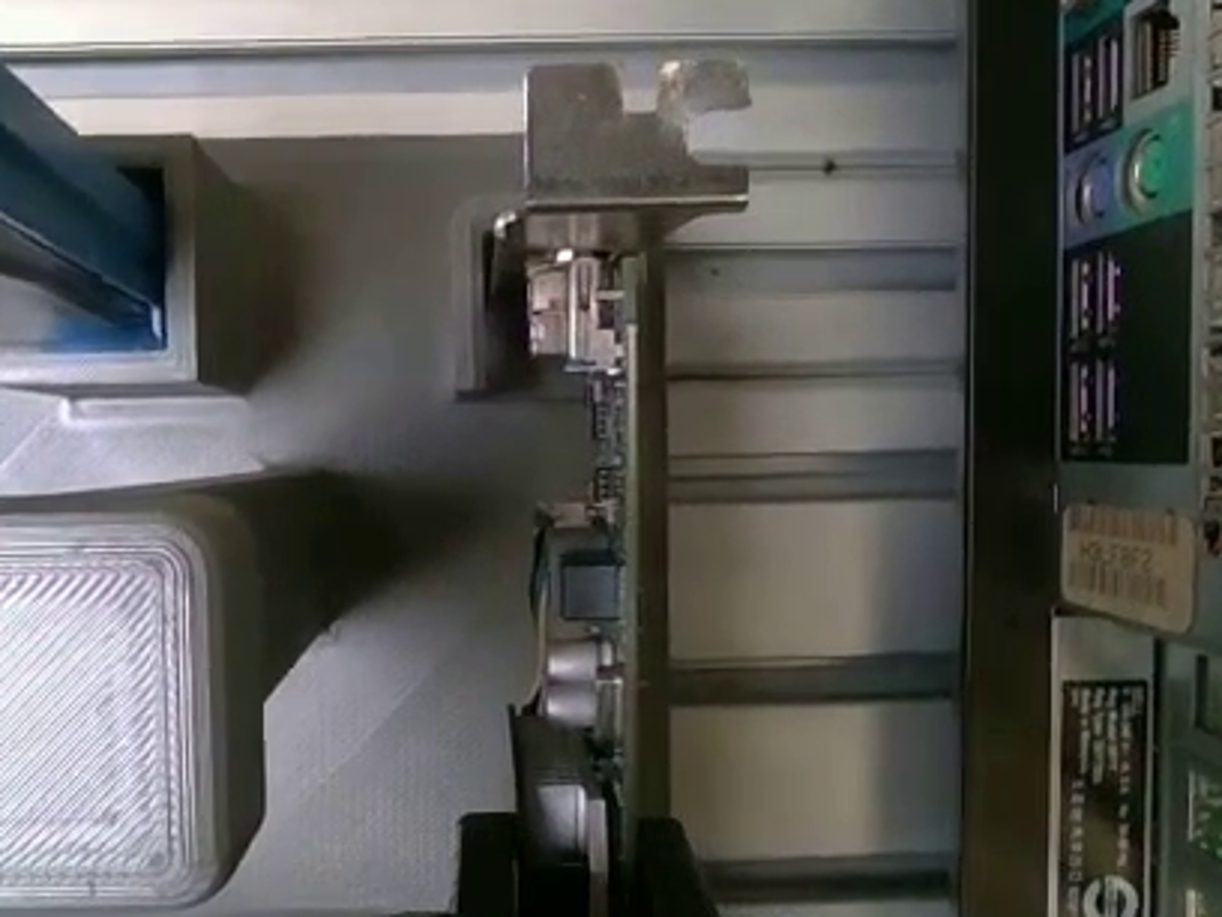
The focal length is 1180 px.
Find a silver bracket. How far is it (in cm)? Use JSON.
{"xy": [624, 139], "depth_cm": 12.8}
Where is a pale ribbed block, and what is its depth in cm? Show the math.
Position in the image: (22, 705)
Edge pixels: (40, 503), (50, 907)
Size in the image = √((50 − 40)² + (907 − 503)²) = 404 px
True size ≈ 2.8 cm
Distance from the camera = focal length × true size ÷ size in the image = 1180 × 2.8 ÷ 404 = 8.2 cm
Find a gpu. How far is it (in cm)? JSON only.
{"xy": [591, 567], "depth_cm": 14.9}
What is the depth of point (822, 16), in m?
0.224
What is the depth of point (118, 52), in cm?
22.5
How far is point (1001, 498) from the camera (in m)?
0.211
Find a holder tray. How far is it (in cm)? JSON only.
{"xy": [381, 630], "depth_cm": 22.3}
